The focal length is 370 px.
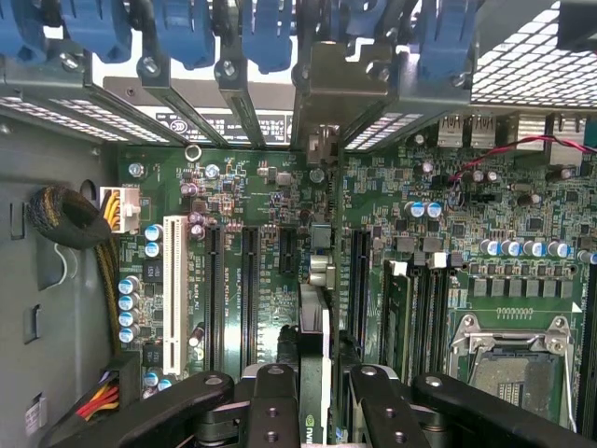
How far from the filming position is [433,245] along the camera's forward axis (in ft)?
0.68

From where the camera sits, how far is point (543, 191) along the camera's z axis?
0.21 m

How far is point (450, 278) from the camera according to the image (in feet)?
0.70

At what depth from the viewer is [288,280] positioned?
0.21 m

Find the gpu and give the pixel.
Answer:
[315, 317]

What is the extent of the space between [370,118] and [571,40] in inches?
2.24

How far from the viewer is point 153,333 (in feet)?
0.69

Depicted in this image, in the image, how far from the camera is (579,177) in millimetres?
212

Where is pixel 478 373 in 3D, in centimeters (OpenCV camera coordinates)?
(10.8, 8.7, 21.7)

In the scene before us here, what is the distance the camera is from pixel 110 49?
3.39 inches

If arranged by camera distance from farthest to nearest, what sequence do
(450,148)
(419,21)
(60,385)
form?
(450,148), (60,385), (419,21)

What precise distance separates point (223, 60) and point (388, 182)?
0.446 feet

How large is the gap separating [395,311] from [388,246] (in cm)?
3.6

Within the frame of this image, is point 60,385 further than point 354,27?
Yes

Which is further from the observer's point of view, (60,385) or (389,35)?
(60,385)

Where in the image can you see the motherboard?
(234, 272)

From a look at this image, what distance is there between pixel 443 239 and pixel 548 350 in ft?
0.30

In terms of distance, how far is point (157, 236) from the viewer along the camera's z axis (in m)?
0.20

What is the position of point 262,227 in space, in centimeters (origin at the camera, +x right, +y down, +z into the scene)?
(-2.0, -0.1, 20.7)
